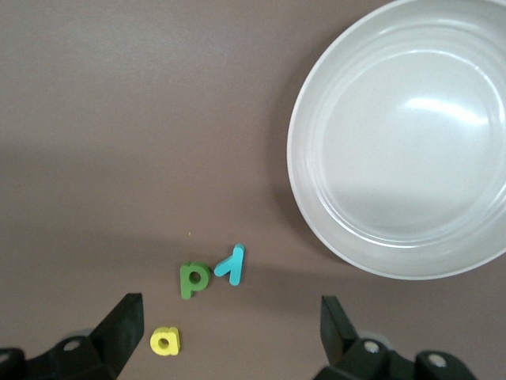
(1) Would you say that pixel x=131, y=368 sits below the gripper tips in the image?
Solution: Yes.
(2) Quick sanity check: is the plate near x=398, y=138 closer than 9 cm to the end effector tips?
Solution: No.
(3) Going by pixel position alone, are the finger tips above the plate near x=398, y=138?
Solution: No.
